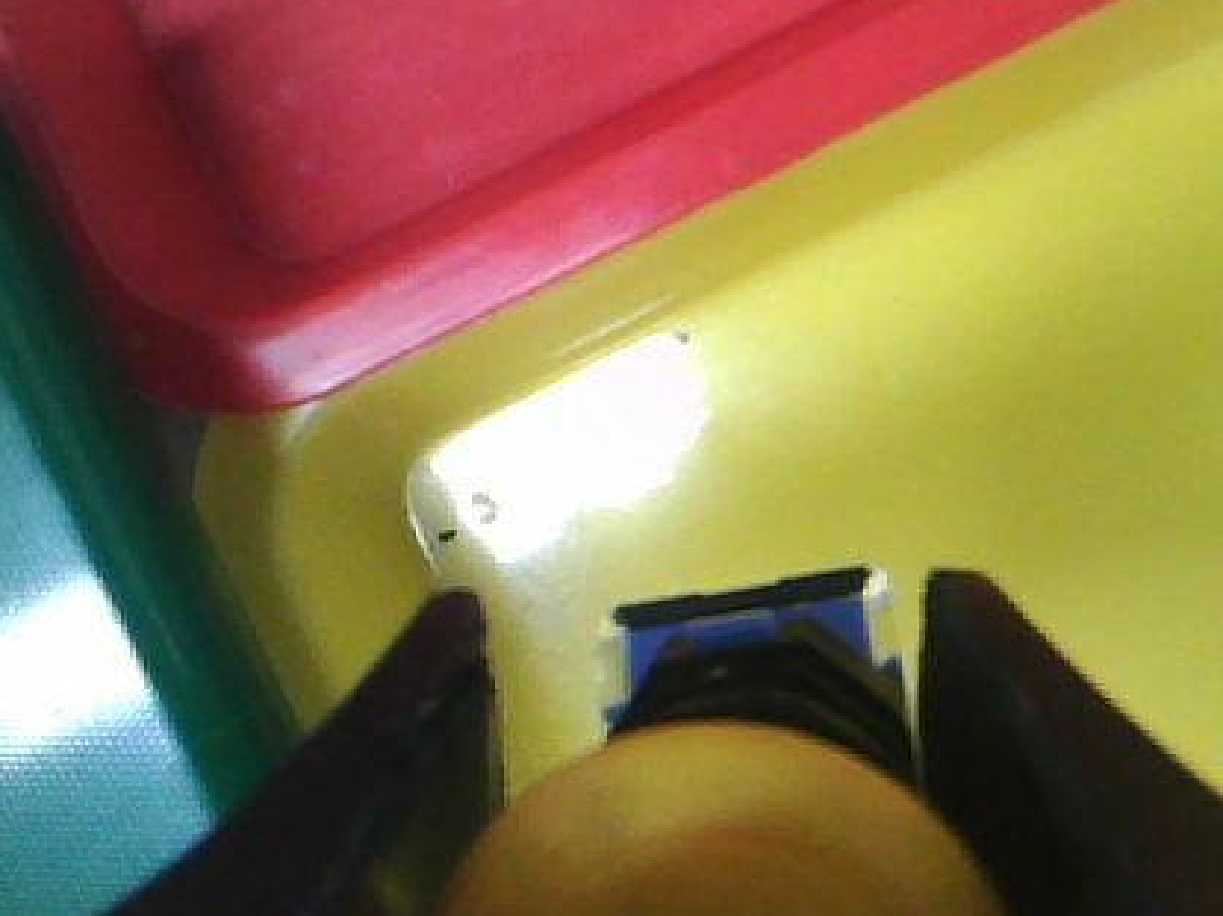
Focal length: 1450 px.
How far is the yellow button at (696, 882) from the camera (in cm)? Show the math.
Actual size ≈ 3.1 cm
Edges: (452, 882), (988, 882)
Apparent size = 988 - 452 = 536 px
Depth = focal length · actual size / apparent size = 1450 · 3.1 / 536 = 8.4 cm
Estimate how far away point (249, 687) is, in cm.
18.4
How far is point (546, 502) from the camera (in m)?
0.240
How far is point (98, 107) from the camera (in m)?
0.228
